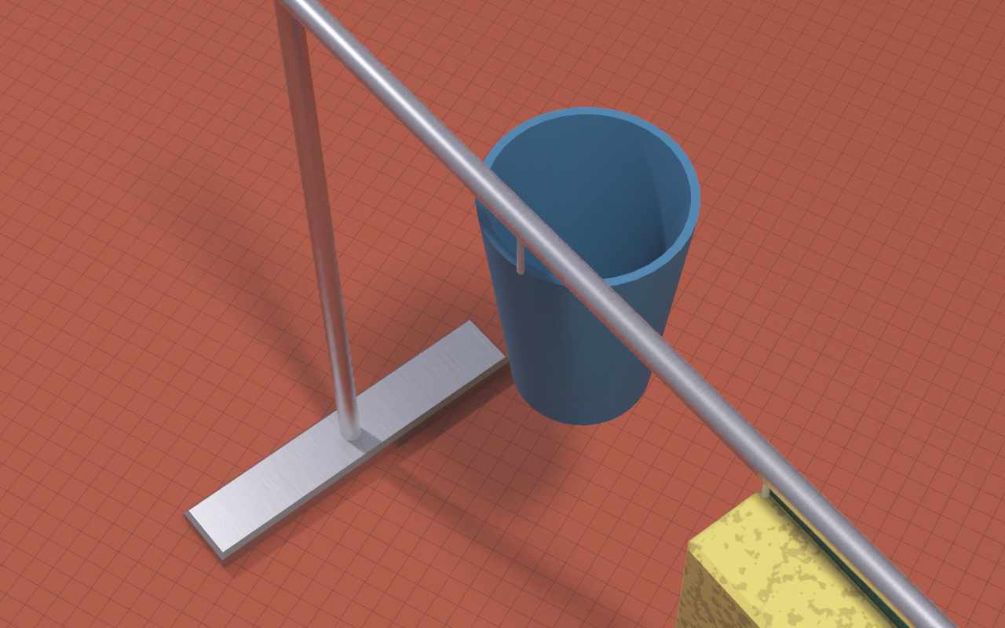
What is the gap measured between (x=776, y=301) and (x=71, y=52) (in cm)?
38.3

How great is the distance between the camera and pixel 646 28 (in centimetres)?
105.7

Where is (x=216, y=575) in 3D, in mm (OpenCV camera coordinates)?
(-124, 113, 888)

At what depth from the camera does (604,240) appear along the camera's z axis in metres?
0.721

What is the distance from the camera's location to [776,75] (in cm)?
103.8

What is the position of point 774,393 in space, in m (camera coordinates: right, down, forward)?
(0.124, 0.036, 0.935)

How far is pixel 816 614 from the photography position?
0.565 meters

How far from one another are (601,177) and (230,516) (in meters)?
0.280

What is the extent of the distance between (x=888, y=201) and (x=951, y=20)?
0.124m

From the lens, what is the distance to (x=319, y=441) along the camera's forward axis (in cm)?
91.0

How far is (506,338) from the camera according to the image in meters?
0.709

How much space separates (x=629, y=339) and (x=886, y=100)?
477 millimetres

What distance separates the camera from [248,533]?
0.885 m

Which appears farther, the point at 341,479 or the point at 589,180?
the point at 341,479

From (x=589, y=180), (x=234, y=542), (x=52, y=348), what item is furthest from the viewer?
(x=52, y=348)

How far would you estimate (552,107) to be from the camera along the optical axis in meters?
1.029

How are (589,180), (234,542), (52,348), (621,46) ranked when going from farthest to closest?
(621,46) → (52,348) → (234,542) → (589,180)

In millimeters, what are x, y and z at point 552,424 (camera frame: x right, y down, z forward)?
(23, 50, 927)

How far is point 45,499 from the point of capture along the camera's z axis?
90.9 centimetres

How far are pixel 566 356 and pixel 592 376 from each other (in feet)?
0.054

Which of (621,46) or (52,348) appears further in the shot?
(621,46)

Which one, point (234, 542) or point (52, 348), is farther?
point (52, 348)
